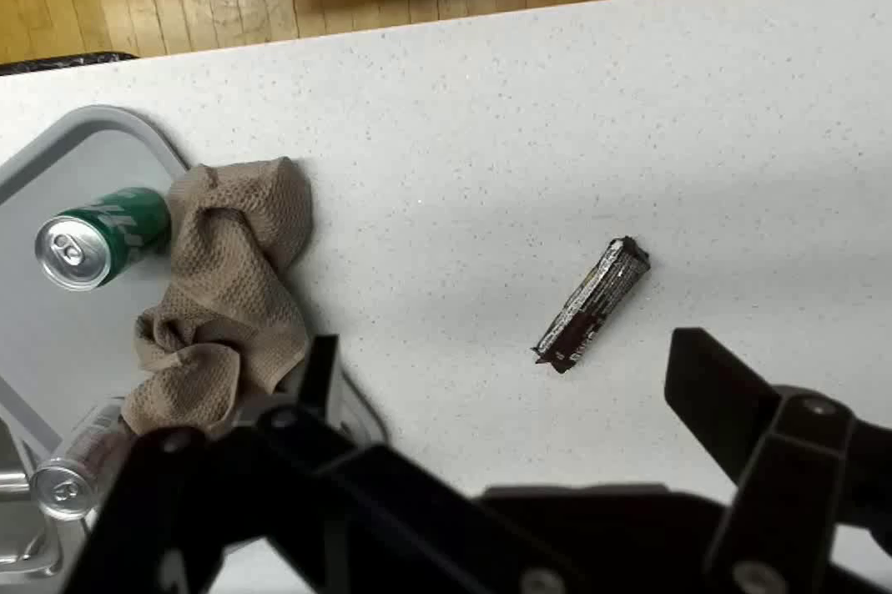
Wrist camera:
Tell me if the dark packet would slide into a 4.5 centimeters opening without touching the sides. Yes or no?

Yes.

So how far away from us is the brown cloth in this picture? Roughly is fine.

46 centimeters.

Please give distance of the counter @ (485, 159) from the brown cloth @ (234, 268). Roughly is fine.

21 centimeters.

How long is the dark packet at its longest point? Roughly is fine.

12 centimeters.

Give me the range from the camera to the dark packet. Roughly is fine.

49 centimeters.

